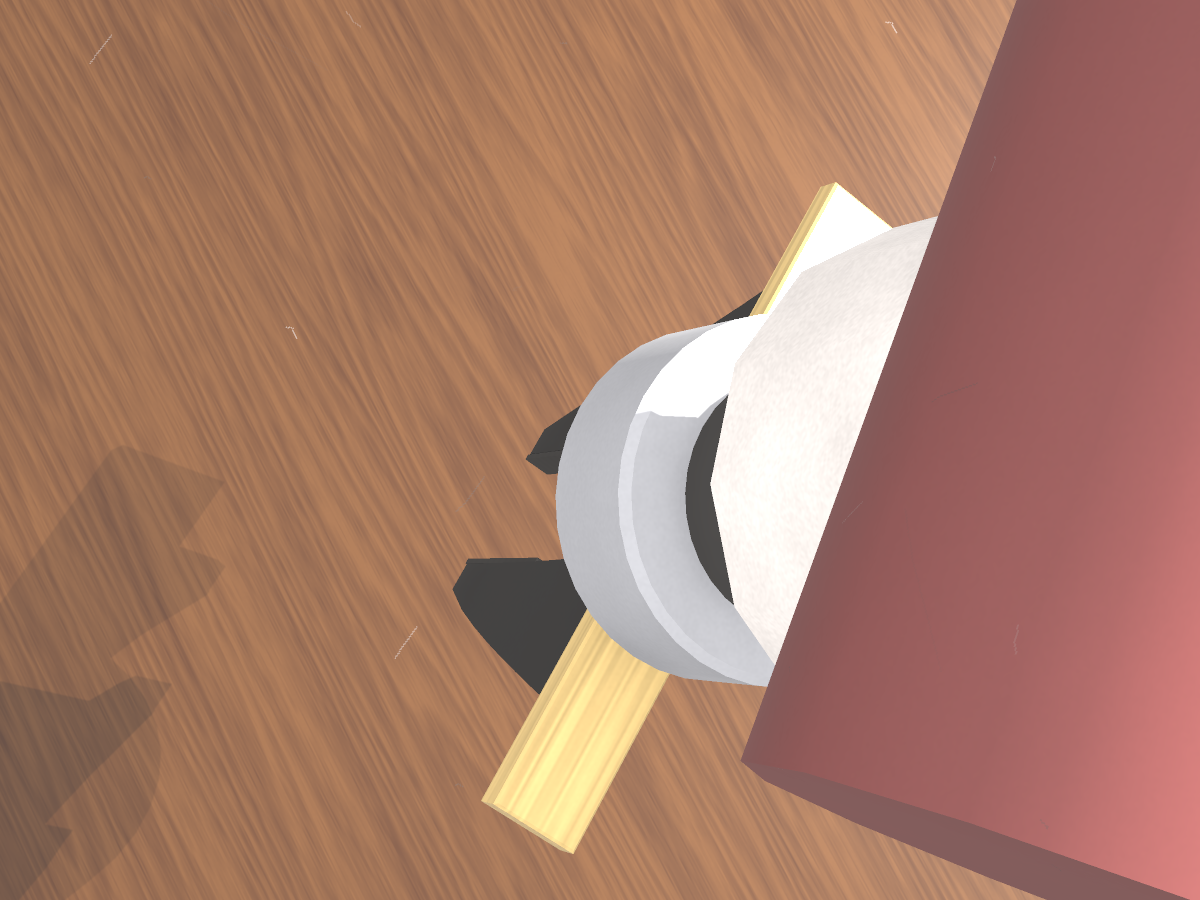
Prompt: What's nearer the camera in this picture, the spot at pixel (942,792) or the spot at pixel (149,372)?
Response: spot at pixel (942,792)

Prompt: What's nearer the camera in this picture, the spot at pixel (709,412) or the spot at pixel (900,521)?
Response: spot at pixel (900,521)

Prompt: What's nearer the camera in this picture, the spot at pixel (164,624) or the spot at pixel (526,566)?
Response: spot at pixel (526,566)

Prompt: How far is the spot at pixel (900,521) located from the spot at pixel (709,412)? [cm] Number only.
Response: 11.9

